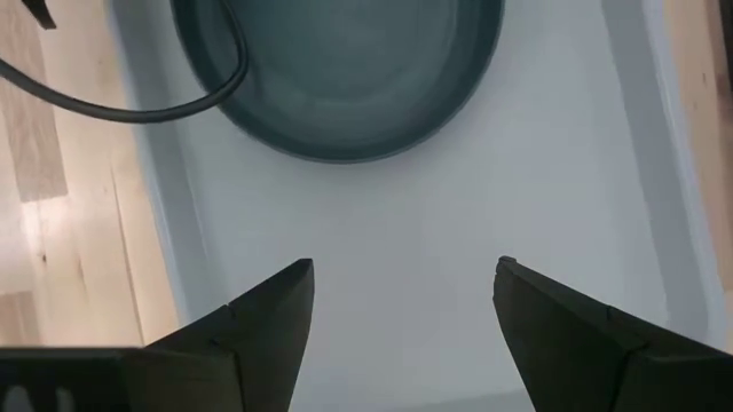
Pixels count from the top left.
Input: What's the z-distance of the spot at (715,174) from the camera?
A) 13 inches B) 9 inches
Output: B
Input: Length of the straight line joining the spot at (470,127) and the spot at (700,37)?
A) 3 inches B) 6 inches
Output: B
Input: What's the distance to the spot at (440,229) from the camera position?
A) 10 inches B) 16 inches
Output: A
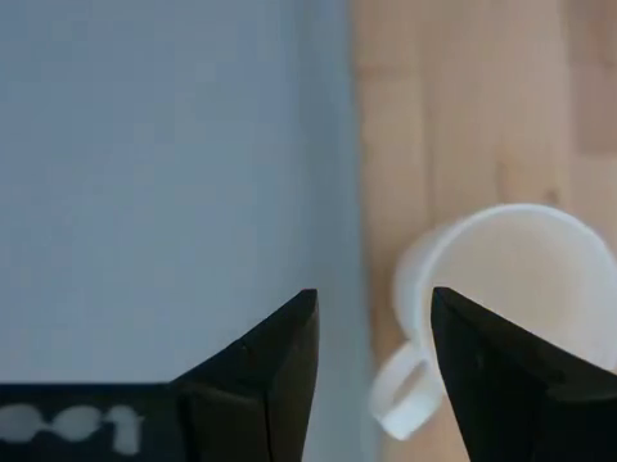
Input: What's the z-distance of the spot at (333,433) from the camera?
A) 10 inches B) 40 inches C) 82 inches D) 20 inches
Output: A
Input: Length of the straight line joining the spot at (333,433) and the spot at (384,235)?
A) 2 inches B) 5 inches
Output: B
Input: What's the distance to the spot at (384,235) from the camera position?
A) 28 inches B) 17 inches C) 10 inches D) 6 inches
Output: C
